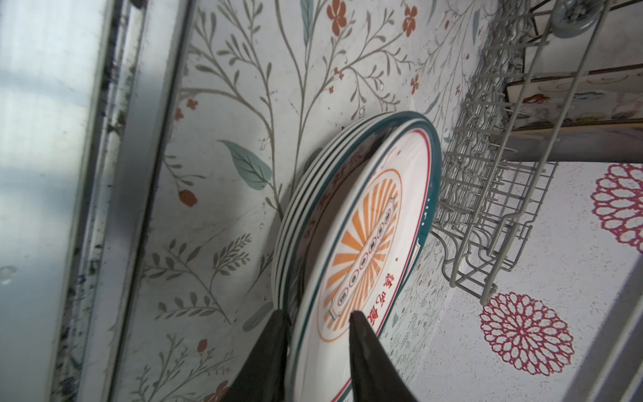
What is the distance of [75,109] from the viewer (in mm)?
73

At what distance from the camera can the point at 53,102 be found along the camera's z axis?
0.229 feet

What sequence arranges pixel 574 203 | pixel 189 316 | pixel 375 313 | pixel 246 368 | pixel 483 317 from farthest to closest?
pixel 483 317 > pixel 574 203 > pixel 375 313 > pixel 189 316 > pixel 246 368

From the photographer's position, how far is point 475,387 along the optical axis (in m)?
0.606

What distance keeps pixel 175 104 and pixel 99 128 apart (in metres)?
0.026

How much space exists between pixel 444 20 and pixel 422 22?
0.039m

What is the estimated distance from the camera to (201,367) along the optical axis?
0.451 ft

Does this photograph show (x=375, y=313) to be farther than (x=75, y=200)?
Yes

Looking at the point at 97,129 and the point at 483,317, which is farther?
the point at 483,317

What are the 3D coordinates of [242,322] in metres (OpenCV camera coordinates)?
(-0.050, 0.078, 0.149)

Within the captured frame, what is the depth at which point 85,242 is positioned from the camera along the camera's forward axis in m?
0.086

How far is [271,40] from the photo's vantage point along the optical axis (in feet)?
0.352

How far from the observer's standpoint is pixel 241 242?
0.426ft

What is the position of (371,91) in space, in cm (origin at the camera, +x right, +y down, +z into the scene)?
(3.9, -7.1, 16.5)

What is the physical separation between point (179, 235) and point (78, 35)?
74mm

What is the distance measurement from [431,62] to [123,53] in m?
0.226

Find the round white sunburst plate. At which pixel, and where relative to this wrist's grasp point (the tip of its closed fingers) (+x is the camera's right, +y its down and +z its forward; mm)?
[365,244], offset (36, -16, 75)

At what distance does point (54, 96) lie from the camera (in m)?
0.070
